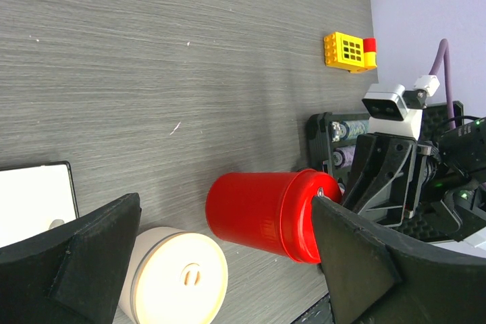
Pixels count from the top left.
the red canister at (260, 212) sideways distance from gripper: Right: 39 millimeters.
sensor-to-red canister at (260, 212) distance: 341 millimeters.
